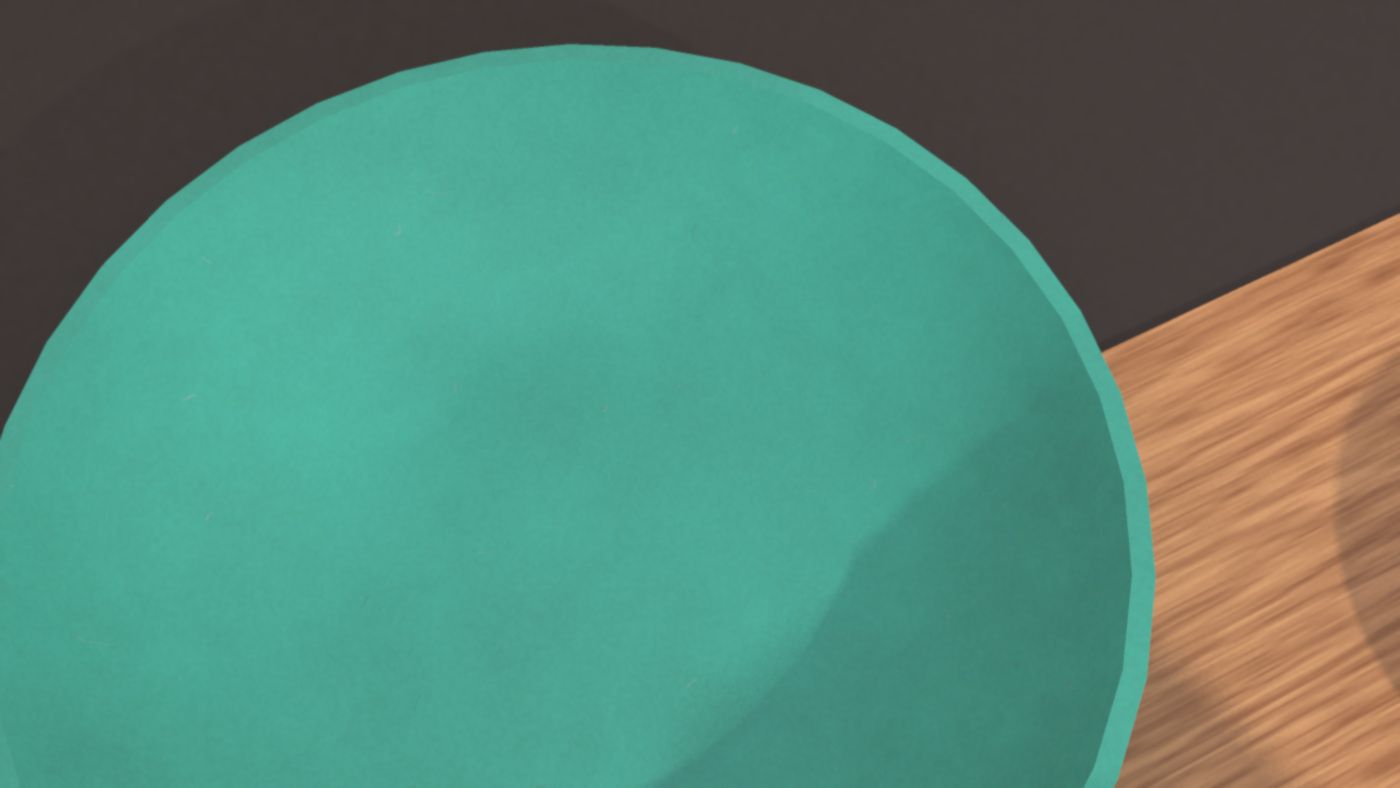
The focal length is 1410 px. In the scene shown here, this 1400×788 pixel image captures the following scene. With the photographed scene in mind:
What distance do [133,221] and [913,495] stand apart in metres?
0.141

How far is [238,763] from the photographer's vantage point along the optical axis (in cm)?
19.0

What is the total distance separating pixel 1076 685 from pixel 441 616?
9.0 centimetres

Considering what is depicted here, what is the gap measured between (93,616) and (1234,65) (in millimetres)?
213

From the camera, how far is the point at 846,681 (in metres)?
0.201

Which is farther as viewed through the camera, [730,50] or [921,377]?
[730,50]

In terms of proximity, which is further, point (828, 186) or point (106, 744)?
point (828, 186)

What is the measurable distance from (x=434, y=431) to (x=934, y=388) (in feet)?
0.253

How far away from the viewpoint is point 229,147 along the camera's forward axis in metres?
0.251

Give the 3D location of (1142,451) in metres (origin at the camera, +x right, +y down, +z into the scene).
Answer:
(0.070, 0.009, 0.222)

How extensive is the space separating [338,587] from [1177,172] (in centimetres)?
15.8

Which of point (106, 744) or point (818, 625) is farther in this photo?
point (818, 625)

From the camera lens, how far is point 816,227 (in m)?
0.220

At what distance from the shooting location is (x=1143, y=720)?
0.667 feet

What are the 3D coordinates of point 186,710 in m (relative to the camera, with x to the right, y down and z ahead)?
(-0.069, 0.043, 0.191)

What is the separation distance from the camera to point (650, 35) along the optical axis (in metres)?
0.262

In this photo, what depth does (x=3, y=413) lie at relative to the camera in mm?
227

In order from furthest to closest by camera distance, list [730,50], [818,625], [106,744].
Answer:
[730,50]
[818,625]
[106,744]

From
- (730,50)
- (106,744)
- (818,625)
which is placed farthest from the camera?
(730,50)

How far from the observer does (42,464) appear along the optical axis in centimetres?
19.0

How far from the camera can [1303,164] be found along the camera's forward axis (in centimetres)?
24.9

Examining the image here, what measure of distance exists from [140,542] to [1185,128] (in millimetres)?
187

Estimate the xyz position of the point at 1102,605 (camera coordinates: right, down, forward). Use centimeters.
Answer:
(5.2, 2.7, 18.2)
